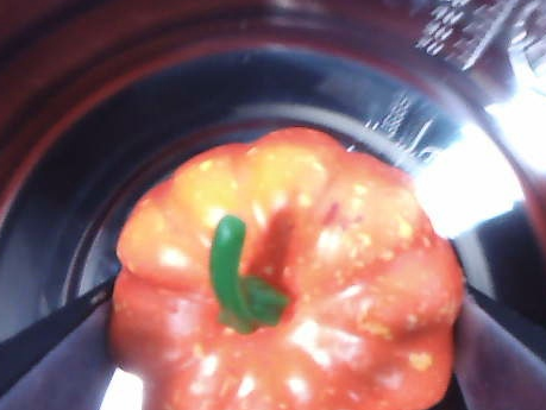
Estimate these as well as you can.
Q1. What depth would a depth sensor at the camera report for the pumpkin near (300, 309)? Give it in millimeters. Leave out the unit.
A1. 111

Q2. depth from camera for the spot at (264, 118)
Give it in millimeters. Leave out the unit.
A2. 183

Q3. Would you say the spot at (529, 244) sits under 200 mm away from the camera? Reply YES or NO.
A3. YES

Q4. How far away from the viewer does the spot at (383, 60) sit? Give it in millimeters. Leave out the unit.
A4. 163

